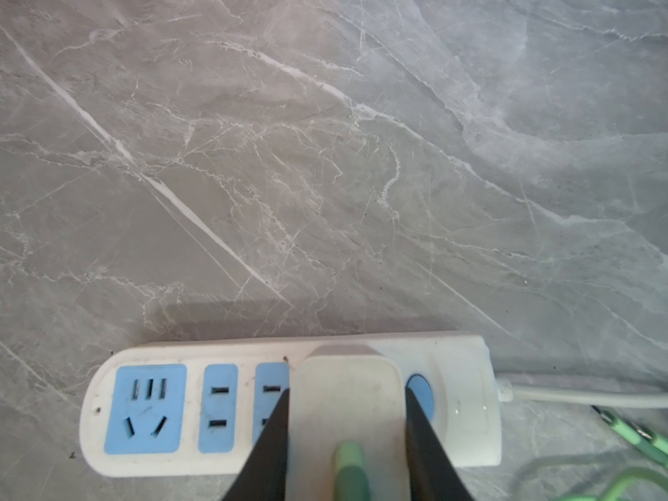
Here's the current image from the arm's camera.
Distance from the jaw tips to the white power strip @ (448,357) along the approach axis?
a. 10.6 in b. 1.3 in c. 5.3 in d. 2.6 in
b
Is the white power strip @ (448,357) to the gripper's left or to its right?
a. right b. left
a
